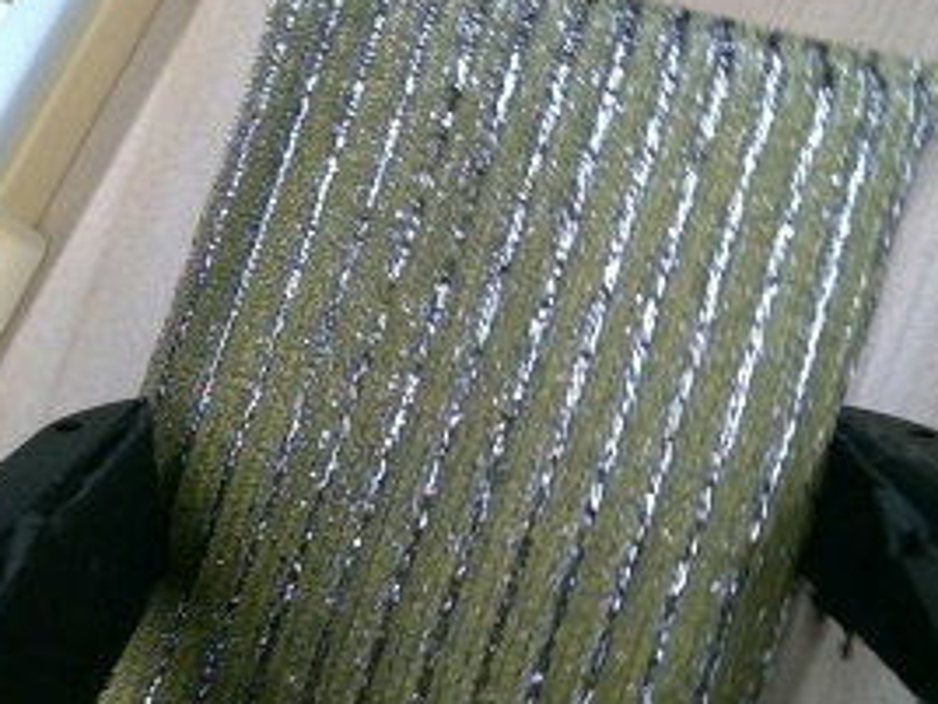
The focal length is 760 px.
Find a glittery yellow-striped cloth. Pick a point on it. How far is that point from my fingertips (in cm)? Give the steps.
Where the fingertips would meet: at (481, 453), depth ≈ 11.4 cm
Glittery yellow-striped cloth: at (523, 313), depth ≈ 8.7 cm
Ahead = object depth - fingertip depth = 8.7 - 11.4 = -2.7 cm
Right of the fingertips ≈ 0.3 cm
Down from the fingertips ≈ -1.8 cm
Straight-line distance = √(ahead² + right² + down²) = √((-2.7)² + 0.3² + (-1.8)²) = 3.3 cm
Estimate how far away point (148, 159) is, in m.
0.118
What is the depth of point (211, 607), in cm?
9.0
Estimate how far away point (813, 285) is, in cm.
8.6
